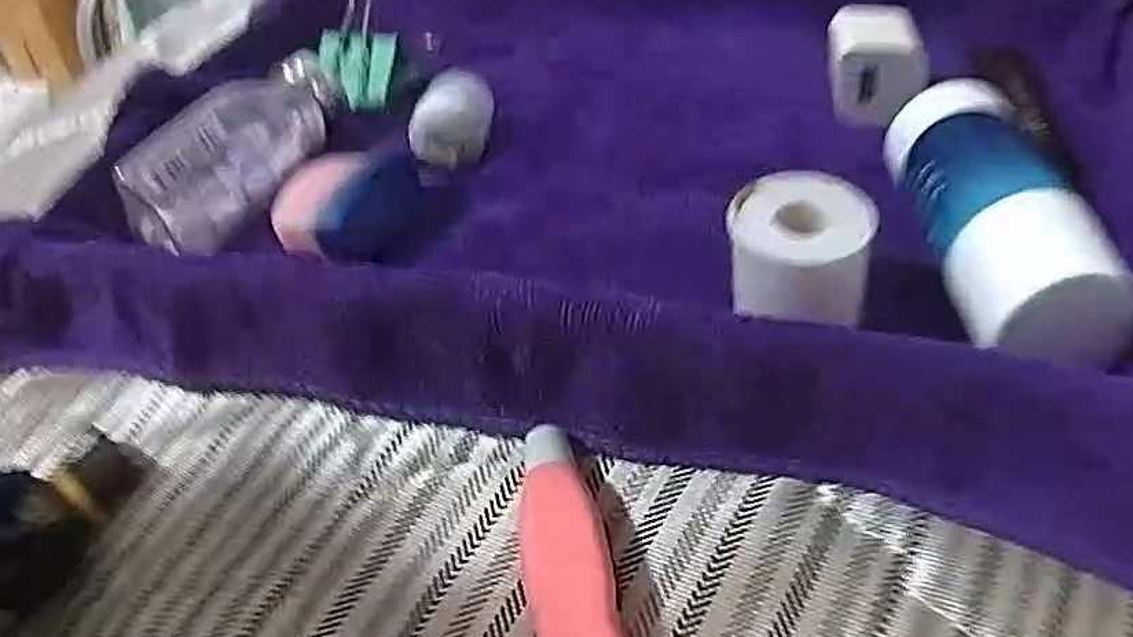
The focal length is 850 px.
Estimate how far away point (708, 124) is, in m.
0.245
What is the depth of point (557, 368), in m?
0.162
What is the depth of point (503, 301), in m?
0.157
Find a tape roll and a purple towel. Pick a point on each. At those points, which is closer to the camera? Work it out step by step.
Tape roll: pixel (799, 231), depth ≈ 17.3 cm
Purple towel: pixel (653, 70), depth ≈ 27.1 cm
Depths: 17.3 < 27.1
Closer: tape roll
